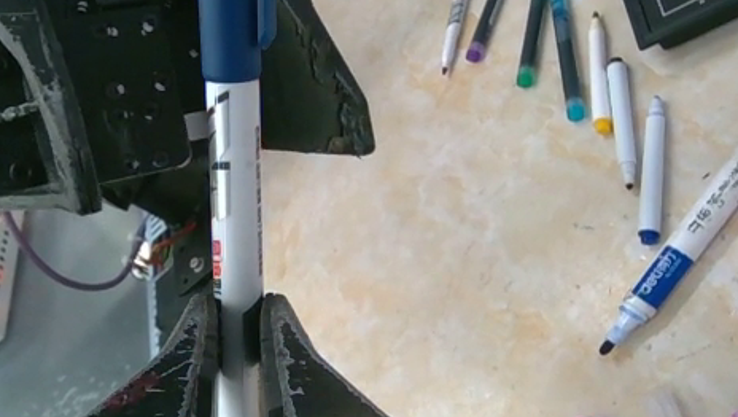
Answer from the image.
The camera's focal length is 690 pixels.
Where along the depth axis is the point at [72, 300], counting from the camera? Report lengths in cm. Approximately 74.1 cm.
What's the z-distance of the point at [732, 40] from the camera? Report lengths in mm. Estimated at 385 mm.
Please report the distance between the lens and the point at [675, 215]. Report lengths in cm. About 36.3 cm.
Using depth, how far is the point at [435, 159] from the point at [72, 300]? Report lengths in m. 0.479 m
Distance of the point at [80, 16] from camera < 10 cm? No.
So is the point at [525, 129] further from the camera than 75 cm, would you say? No.
